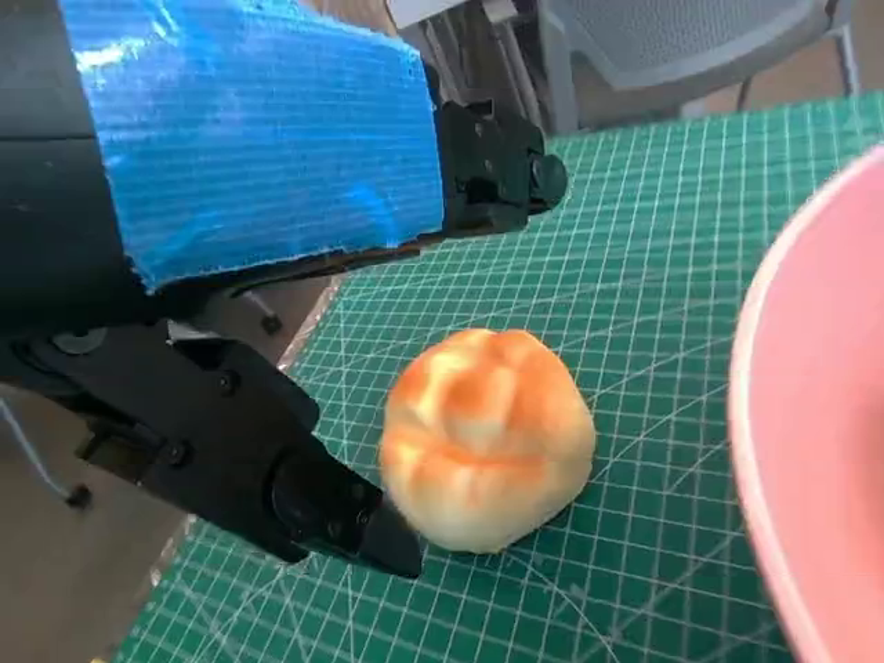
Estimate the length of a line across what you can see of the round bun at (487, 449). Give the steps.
True size ≈ 7.2 cm
Opposite edges: (425, 351), (538, 528)
Size in the image = sqrt((538 - 425)^2 + (528 - 351)^2) = 210 px
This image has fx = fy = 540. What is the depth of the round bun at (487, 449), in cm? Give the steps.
Depth = focal length * true size / size in the image = 540 * 7.2 / 210 = 18.5 cm
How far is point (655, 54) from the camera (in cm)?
80.7
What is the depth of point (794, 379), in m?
0.11
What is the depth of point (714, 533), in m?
0.17
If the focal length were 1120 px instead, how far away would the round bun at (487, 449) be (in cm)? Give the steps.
Depth = focal length * true size / size in the image = 1120 * 7.2 / 210 = 38.4 cm
